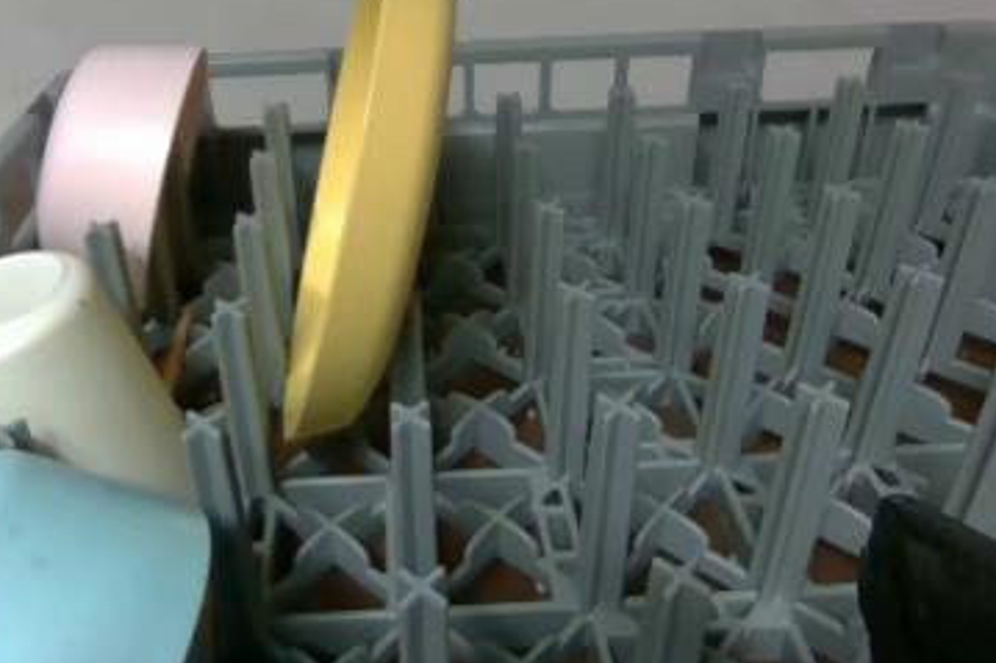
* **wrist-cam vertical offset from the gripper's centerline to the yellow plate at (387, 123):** 0.8 cm up
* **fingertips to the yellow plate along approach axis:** 14.4 cm
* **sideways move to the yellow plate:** 0.4 cm to the left
